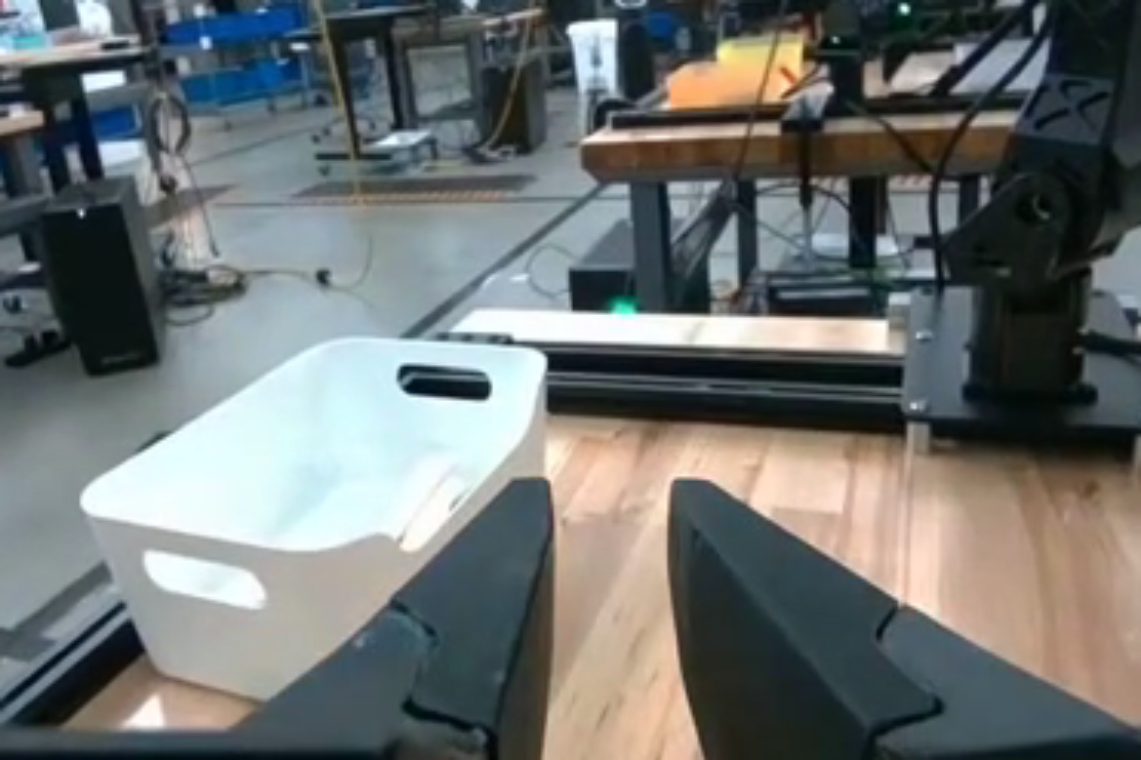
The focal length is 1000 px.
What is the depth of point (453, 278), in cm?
382.8
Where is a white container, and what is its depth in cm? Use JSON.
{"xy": [281, 512], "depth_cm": 50.9}
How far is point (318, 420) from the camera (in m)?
0.54
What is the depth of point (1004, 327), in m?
0.52
